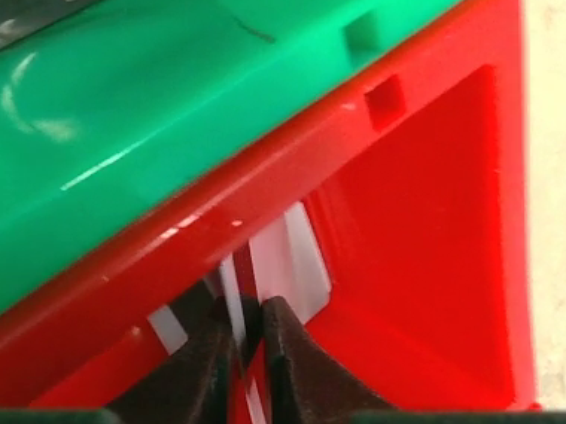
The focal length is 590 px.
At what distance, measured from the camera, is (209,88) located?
66mm

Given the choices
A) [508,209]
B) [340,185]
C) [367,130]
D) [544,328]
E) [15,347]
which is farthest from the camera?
[544,328]

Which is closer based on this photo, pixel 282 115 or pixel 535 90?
pixel 282 115

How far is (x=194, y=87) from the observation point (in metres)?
0.067

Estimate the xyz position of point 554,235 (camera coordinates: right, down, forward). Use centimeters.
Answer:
(14.5, 1.3, 31.8)

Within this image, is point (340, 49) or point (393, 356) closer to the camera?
point (340, 49)

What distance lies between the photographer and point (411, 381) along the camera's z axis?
6.61 inches

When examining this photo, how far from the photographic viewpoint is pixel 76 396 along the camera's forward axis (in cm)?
15.3

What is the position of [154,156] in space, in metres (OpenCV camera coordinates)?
(-0.014, -0.006, 0.063)

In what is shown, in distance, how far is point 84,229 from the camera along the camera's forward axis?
60 millimetres

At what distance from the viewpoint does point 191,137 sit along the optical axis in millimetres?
65

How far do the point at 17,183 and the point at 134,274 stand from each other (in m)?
0.016

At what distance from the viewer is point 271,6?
83mm

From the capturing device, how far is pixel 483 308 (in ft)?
0.457

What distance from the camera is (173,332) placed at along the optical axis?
0.516ft

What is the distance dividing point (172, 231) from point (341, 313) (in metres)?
0.135

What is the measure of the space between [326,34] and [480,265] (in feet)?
0.254

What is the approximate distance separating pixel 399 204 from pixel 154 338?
0.253 ft

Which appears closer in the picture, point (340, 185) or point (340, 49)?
point (340, 49)

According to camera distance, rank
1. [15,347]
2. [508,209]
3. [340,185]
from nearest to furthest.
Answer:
[15,347]
[508,209]
[340,185]

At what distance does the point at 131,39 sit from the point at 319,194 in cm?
8.6

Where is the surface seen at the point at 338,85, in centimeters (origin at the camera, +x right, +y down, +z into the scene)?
(0.7, -1.7, 7.9)
